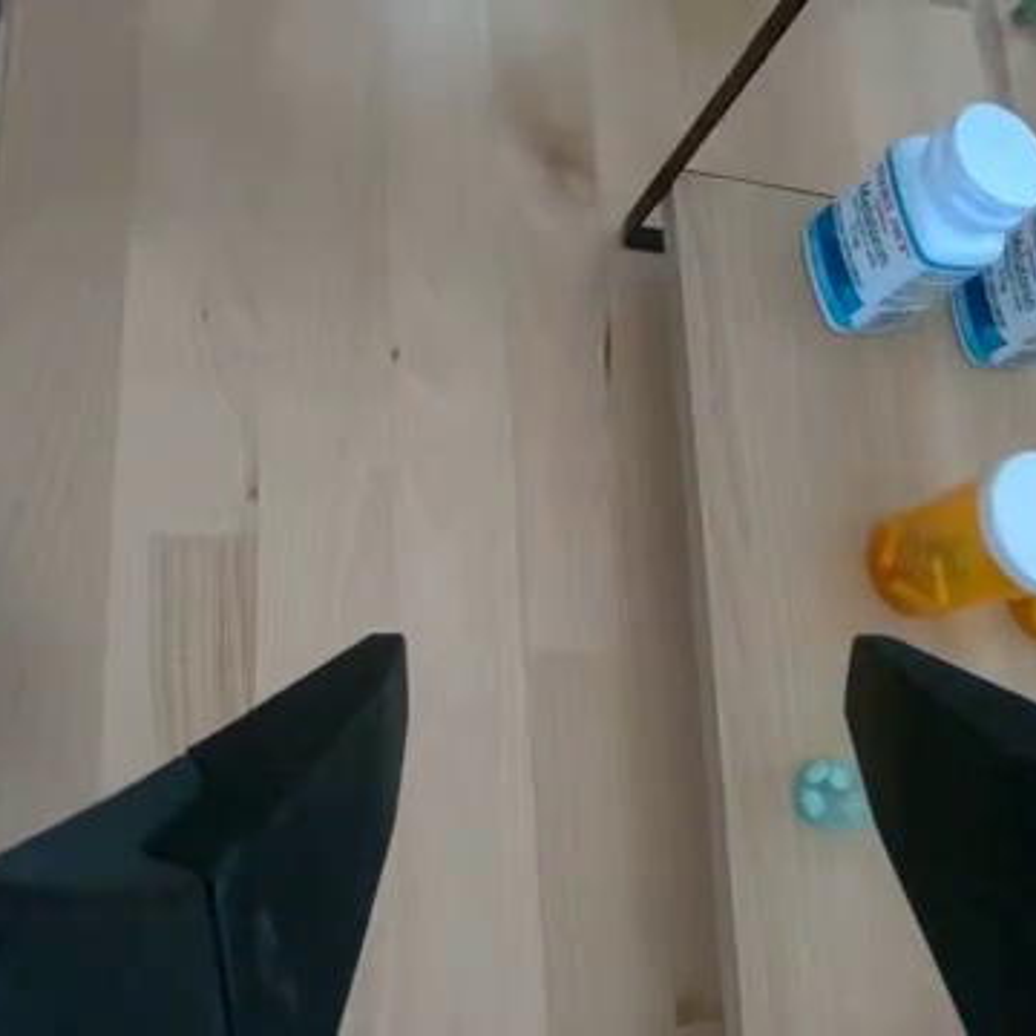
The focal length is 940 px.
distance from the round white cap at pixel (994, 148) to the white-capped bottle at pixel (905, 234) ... 3.7cm
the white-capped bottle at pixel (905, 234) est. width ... 5.1cm
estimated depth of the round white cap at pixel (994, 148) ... 29.8cm
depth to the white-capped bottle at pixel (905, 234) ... 31.9cm
